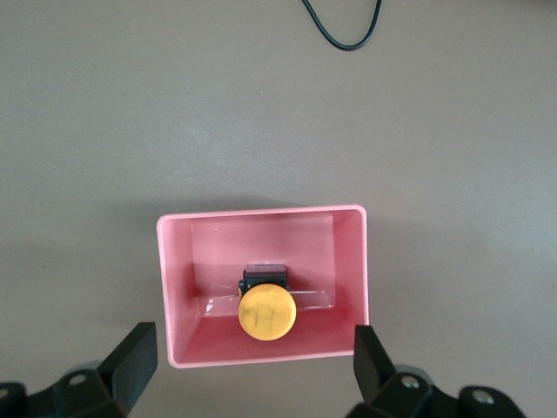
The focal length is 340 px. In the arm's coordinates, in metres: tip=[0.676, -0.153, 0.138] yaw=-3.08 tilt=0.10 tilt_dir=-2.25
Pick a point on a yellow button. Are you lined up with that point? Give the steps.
Yellow button: pixel (267, 306)
Spot straight below the gripper: (257, 297)
Offset right in the picture ≈ 0.006 m
Offset up in the picture ≈ -0.007 m
Picture right, in the arm's axes = (cos(yaw), sin(yaw)) = (cos(-3.08), sin(-3.08)) = (-0.998, -0.062)
Picture up, in the arm's axes = (-sin(yaw), cos(yaw)) = (0.062, -0.998)
Move = offset right × picture right + offset up × picture up = 0.006 × (-0.998, -0.062) + (-0.007) × (0.062, -0.998) = (-0.006, 0.007) m
New position = tip + move = (0.676, -0.153) + (-0.006, 0.007) = (0.670, -0.146) m
Length of the move = √((-0.006)² + 0.007²) = 0.009 m
Lined up (within 0.02 m)? 0.009 < 0.02, so yes
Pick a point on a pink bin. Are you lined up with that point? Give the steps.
Pink bin: pixel (205, 248)
Spot straight below the gripper: (257, 297)
Offset right in the picture ≈ -0.046 m
Offset up in the picture ≈ 0.020 m
Picture right, in the arm's axes = (cos(yaw), sin(yaw)) = (cos(-3.08), sin(-3.08)) = (-0.998, -0.062)
Picture up, in the arm's axes = (-sin(yaw), cos(yaw)) = (0.062, -0.998)
Move = offset right × picture right + offset up × picture up = -0.046 × (-0.998, -0.062) + 0.020 × (0.062, -0.998) = (0.047, -0.017) m
New position = tip + move = (0.676, -0.153) + (0.047, -0.017) = (0.723, -0.170) m
Length of the move = √(0.047² + (-0.017)²) = 0.050 m
Lined up (within 0.02 m)? 0.050 ≥ 0.02, so no
